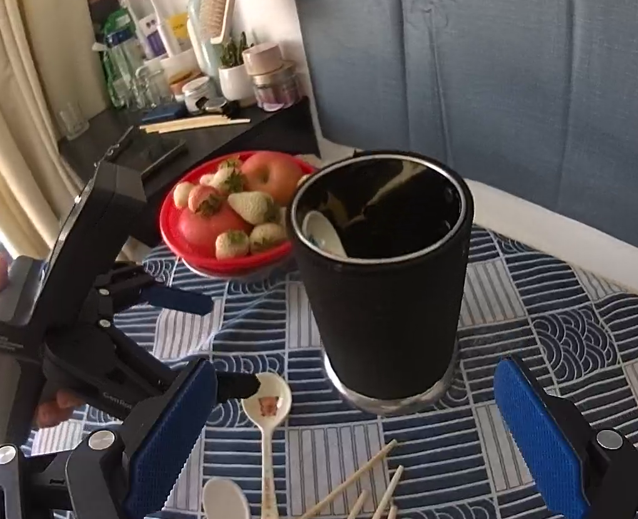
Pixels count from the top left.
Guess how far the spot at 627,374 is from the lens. 24.3 cm.
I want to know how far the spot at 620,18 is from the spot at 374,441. 40.6 cm.
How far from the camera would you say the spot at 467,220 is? 18.7 cm.
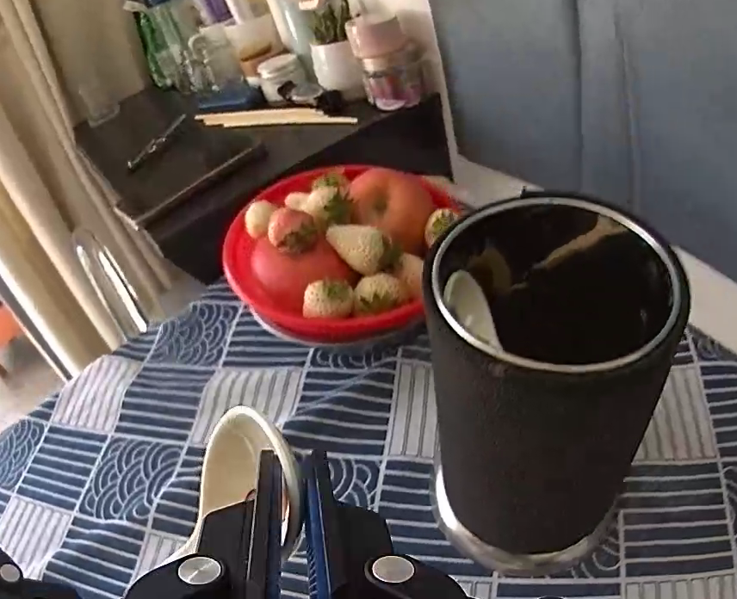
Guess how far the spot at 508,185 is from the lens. 54.9 cm.
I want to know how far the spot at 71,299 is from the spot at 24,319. 15.9 cm.
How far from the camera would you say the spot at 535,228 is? 23.0 cm.
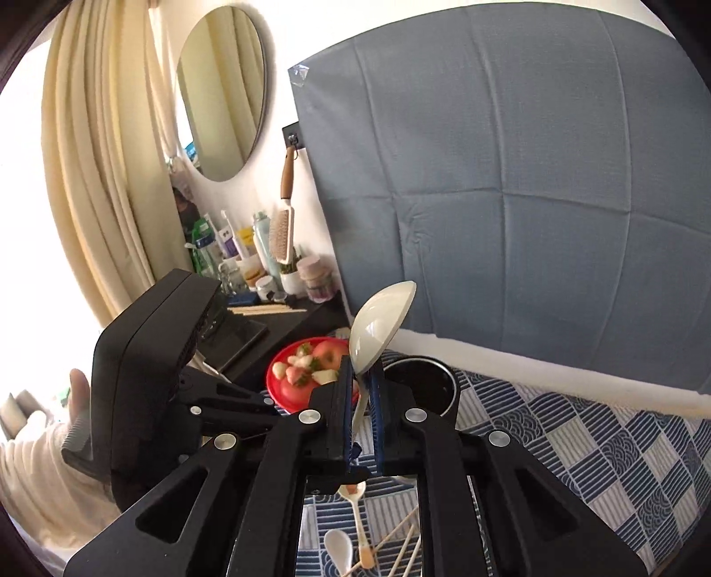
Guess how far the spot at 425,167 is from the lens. 38.6 cm.
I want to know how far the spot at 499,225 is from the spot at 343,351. 32.7 cm.
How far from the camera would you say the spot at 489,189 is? 34.3 cm.
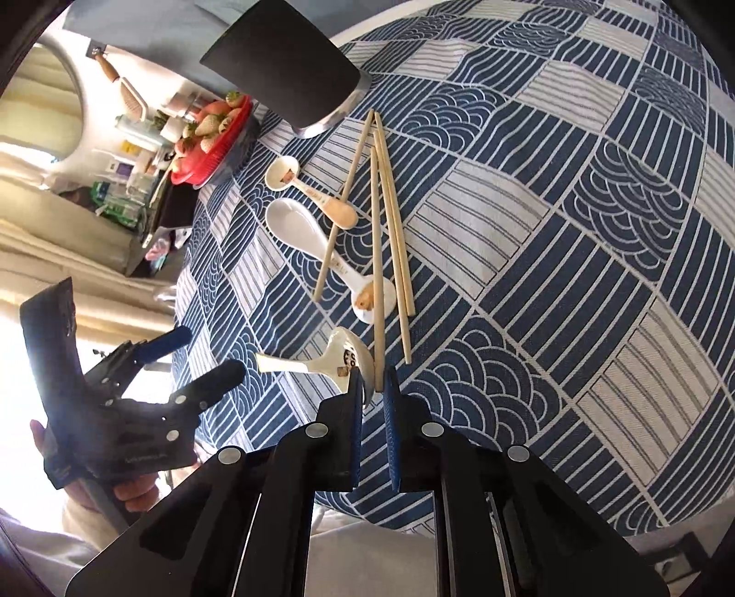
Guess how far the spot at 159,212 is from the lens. 42.6 cm.
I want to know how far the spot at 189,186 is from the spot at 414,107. 45.4 cm.
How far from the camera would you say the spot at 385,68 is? 23.6 cm.
